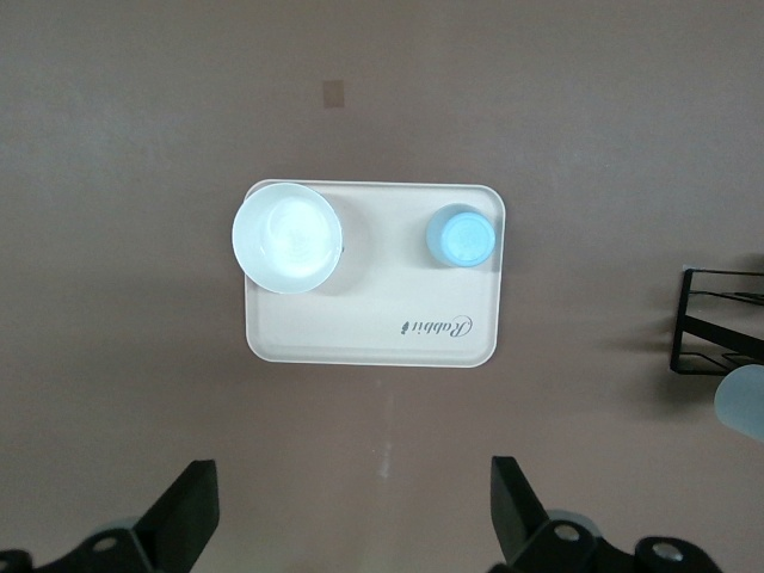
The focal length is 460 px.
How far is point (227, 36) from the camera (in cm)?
51.4
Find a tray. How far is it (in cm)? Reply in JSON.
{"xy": [390, 307], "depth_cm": 56.5}
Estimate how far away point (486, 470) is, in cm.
60.1
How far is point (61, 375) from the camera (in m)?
0.58
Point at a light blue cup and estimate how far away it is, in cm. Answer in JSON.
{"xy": [460, 233], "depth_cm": 45.7}
